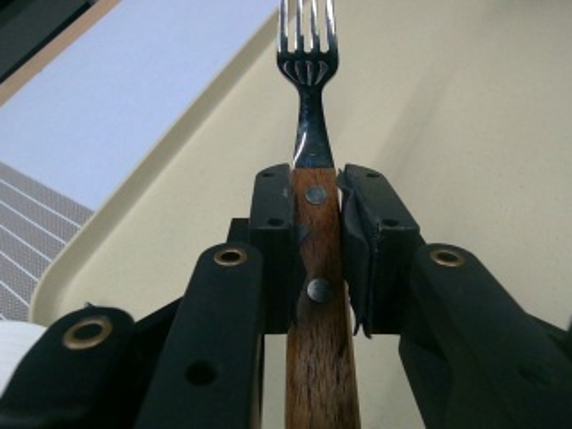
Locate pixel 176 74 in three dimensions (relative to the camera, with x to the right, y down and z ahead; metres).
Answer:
(-0.086, -0.111, 0.307)

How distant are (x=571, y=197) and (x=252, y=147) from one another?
0.159 m

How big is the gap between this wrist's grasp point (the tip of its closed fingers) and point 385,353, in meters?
0.077

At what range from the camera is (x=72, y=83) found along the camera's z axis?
350 millimetres

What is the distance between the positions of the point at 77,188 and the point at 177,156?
0.077m

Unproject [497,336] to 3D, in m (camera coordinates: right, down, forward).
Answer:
(0.031, 0.018, 0.056)

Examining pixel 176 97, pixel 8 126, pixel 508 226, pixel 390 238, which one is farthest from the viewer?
pixel 8 126

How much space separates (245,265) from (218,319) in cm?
1.5

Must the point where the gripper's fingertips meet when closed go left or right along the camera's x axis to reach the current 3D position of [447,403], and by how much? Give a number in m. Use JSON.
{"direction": "right", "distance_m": 0.020}

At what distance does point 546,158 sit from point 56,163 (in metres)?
0.309

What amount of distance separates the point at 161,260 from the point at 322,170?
0.402 ft

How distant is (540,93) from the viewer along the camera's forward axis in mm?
192

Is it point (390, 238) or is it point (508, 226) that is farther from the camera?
point (508, 226)

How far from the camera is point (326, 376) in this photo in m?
0.084

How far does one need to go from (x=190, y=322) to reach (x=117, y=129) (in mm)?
264

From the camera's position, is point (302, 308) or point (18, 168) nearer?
point (302, 308)

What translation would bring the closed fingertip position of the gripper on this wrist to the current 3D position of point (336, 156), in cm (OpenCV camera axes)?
(2.1, -2.7, 10.0)

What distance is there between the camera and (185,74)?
0.992 feet

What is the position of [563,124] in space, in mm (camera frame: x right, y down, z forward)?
(131, -42, 179)

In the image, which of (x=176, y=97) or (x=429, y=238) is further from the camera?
(x=176, y=97)

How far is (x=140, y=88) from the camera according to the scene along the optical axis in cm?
31.1

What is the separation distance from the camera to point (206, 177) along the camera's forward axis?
0.747 ft

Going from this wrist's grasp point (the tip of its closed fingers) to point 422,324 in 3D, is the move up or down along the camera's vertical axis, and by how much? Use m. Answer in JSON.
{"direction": "down", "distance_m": 0.026}

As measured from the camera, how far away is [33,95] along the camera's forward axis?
0.359 m

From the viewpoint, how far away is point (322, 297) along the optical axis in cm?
9.3

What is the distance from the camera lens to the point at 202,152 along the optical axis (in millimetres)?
240

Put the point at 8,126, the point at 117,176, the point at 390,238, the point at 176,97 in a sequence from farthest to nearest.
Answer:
1. the point at 8,126
2. the point at 176,97
3. the point at 117,176
4. the point at 390,238
